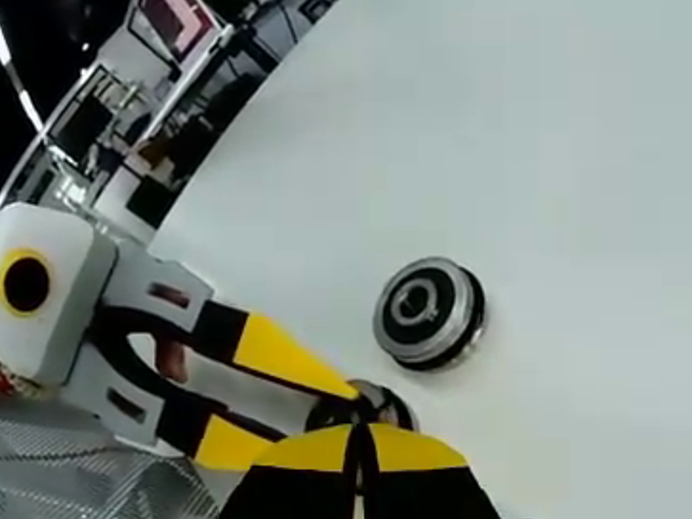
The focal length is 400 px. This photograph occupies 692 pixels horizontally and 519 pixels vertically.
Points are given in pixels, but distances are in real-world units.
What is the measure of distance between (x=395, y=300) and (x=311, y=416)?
57 millimetres

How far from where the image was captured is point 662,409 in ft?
0.283

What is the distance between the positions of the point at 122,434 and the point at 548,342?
17.2 centimetres

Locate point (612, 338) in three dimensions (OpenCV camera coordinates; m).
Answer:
(0.087, 0.028, 0.109)

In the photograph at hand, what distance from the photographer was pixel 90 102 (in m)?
2.748

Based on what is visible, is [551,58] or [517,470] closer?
[517,470]

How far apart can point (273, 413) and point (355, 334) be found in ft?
0.200

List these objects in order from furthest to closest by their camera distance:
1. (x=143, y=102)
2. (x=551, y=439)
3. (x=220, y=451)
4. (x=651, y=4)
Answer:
(x=143, y=102) → (x=651, y=4) → (x=220, y=451) → (x=551, y=439)

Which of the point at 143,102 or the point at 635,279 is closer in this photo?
the point at 635,279

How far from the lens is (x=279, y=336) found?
0.149 meters

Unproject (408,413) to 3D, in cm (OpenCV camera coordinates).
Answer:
(2.3, 5.8, 14.4)

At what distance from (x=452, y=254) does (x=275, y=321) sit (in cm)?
11.5

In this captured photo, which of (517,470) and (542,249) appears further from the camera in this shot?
(542,249)

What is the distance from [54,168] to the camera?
3.966 meters

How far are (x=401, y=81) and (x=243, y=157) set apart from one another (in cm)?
23.4

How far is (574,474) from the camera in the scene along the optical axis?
96mm

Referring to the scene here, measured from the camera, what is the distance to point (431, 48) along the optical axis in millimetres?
300

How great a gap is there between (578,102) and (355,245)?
0.144 metres

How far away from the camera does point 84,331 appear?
0.517 feet

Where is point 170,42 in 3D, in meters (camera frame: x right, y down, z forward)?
(-0.414, -0.491, 0.772)

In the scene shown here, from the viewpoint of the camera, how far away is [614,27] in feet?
0.559

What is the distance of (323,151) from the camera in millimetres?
319

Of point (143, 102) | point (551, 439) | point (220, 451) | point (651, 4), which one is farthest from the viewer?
point (143, 102)
